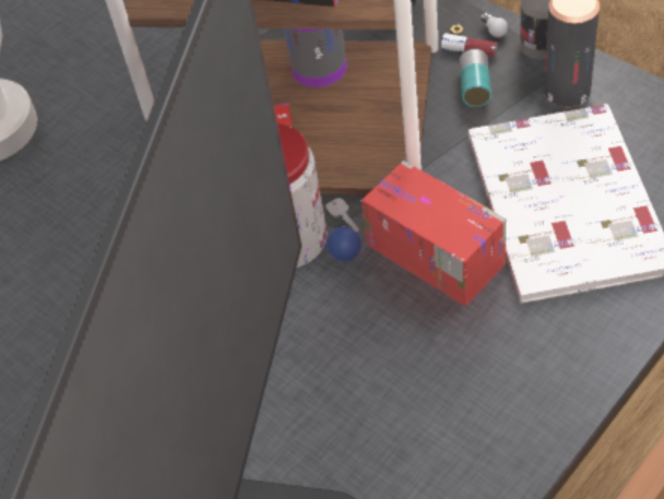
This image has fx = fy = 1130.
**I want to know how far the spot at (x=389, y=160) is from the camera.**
1.251 metres

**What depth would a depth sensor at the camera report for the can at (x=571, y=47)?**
1.211 metres

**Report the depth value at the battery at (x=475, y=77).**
1.285 metres

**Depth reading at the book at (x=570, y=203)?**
1.185 metres

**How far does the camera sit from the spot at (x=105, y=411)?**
0.608 metres

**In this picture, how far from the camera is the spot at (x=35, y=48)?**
1.447 metres

